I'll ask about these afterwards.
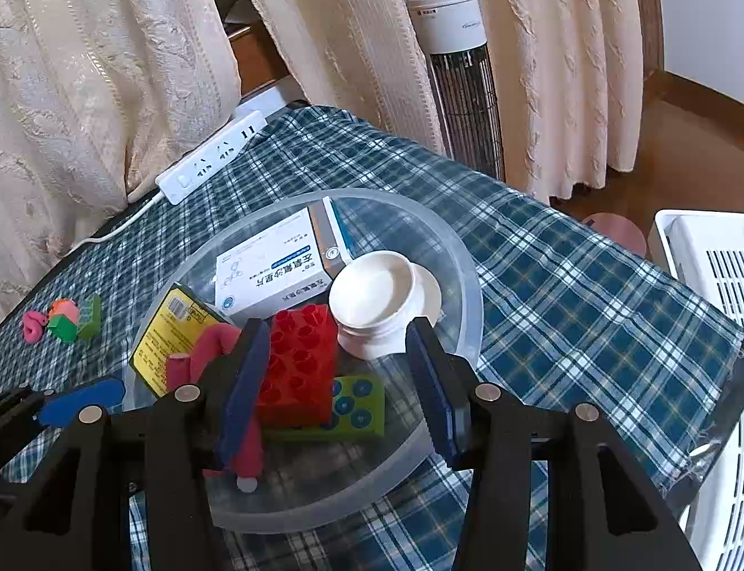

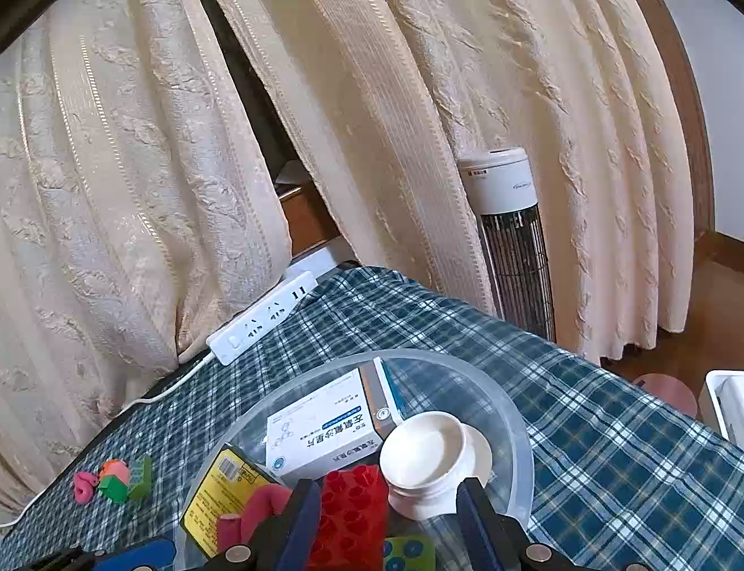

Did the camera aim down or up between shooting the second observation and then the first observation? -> down
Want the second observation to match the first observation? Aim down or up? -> down
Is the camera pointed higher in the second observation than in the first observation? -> yes
